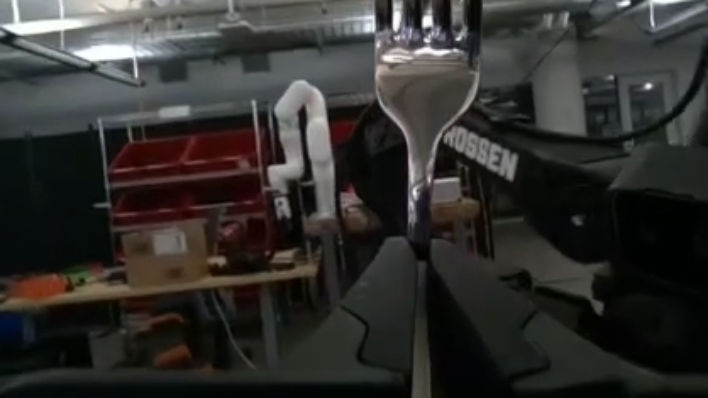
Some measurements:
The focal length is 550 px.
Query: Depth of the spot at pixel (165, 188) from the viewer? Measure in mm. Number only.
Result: 4030
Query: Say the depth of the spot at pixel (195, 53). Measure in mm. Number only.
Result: 5010
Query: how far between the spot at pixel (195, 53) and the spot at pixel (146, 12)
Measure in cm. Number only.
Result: 54.4
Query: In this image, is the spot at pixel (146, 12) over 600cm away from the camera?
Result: No.
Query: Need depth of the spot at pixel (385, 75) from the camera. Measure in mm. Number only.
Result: 108
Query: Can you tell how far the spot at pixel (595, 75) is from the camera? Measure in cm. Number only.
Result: 513.0
